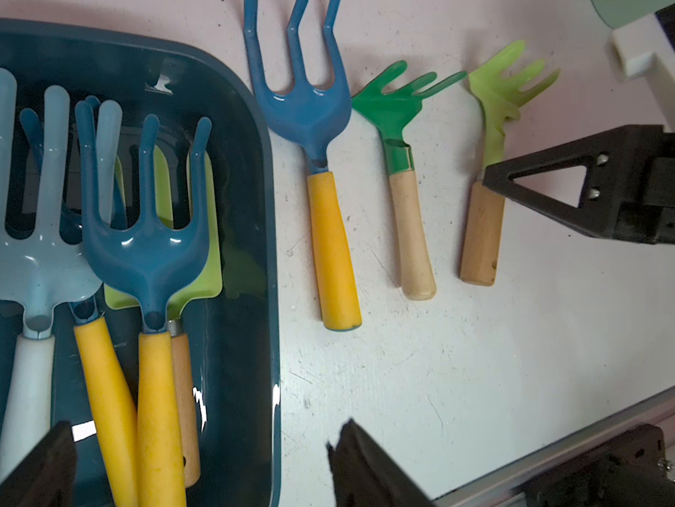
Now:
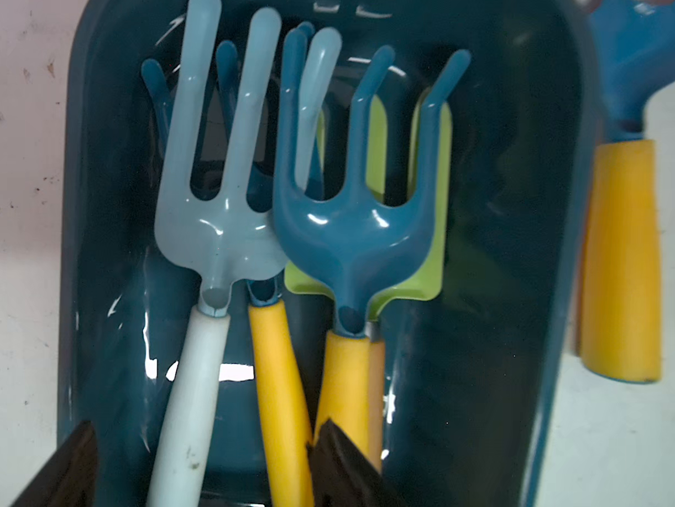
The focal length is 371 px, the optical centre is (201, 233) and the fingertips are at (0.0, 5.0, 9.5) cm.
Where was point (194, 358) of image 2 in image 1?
[24, 379]
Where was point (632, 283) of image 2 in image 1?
[337, 264]
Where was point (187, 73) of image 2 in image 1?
out of view
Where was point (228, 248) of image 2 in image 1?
[47, 277]
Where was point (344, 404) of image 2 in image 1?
[154, 388]
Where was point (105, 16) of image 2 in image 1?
out of view
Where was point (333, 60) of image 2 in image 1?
[118, 123]
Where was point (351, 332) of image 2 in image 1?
[154, 329]
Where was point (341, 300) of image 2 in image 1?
[147, 306]
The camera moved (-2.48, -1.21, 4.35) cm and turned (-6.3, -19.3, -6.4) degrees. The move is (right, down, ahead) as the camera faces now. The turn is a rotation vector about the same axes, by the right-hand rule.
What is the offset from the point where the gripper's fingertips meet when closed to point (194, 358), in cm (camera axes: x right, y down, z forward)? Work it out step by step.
In image 1: (24, 379)
Lens distortion: small
Without the rotation = (24, 379) rotated by (6.3, 19.3, 6.4) degrees = (153, 311)
Parallax in y = 311 - 358 = -47 px
Pixels from centre = 311 - 233 = 78 px
Depth = (focal length × move down - pixels from centre × move ahead) / parallax = (371 × (-1.21) - 78 × 4.35) / (-47) = (-448.91 - 339.3) / (-47) = -788.21 / (-47) = 16.8 cm
Right of the camera ≈ -0.3 cm
Down from the camera ≈ 5.3 cm
From the fingertips = (right, down, depth) - fingertips = (-0.3, 5.3, 16.8) - (0.0, 5.0, 9.5) = (-0.3, 0.3, 7.3) cm
Is that point where the fingertips would close? no
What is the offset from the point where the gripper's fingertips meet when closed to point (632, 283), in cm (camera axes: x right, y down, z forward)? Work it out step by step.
In image 1: (337, 264)
Lens distortion: small
Without the rotation = (337, 264) rotated by (6.3, 19.3, 6.4) degrees = (501, 251)
Parallax in x = 501 - 632 = -131 px
Pixels from centre = 501 - 201 = 300 px
Depth = (focal length × move right - pixels from centre × move ahead) / parallax = (371 × (-2.48) - 300 × 4.35) / (-131) = (-920.08 - 1305) / (-131) = -2225.08 / (-131) = 17.0 cm
Right of the camera ≈ 19.8 cm
Down from the camera ≈ 2.1 cm
From the fingertips = (right, down, depth) - fingertips = (19.8, 2.1, 17.0) - (0.0, 5.0, 9.5) = (19.8, -2.9, 7.5) cm
Is that point where the fingertips would close? no
